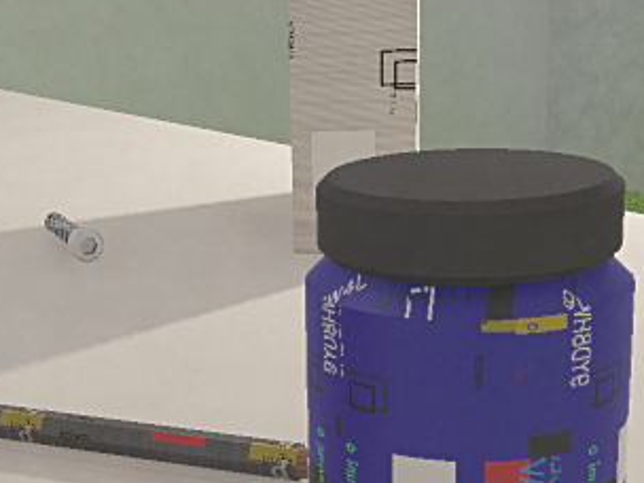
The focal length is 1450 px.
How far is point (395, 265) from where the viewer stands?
26.0 centimetres

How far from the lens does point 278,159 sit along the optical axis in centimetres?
90.6

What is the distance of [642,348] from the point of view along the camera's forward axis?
52.3cm

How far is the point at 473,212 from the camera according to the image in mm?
254

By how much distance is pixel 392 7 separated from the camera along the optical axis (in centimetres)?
64.0
